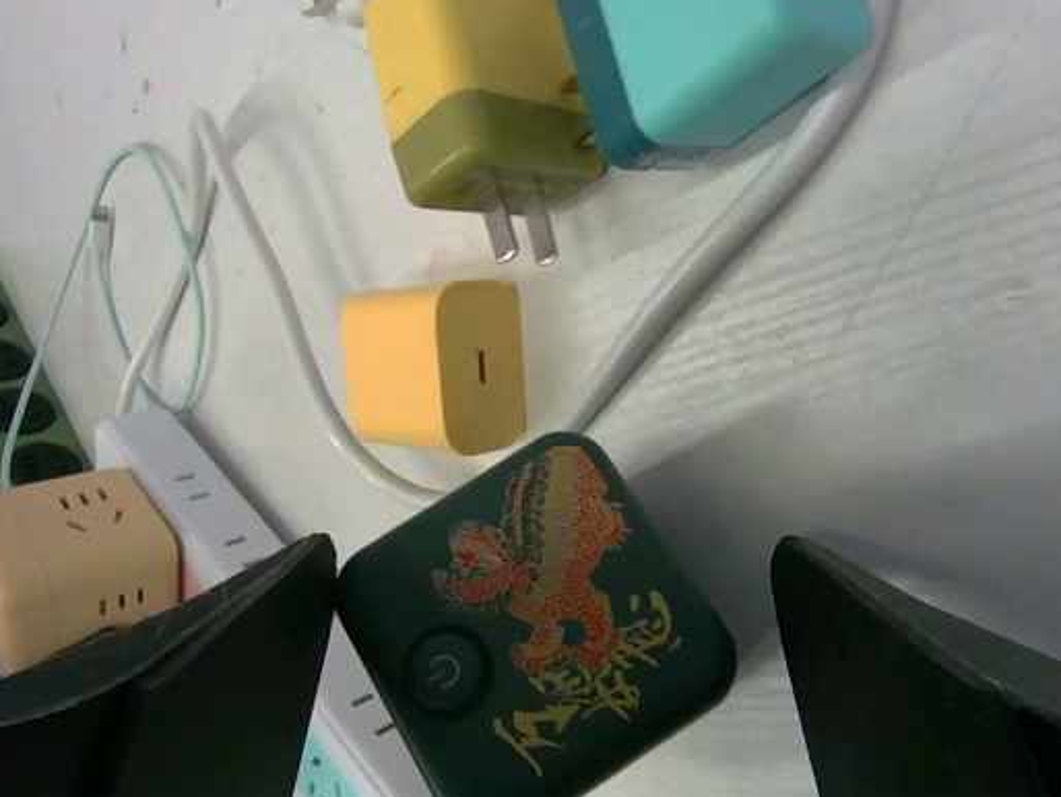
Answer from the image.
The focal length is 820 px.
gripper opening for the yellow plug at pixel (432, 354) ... 47 millimeters
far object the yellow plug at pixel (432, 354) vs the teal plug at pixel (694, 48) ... The yellow plug
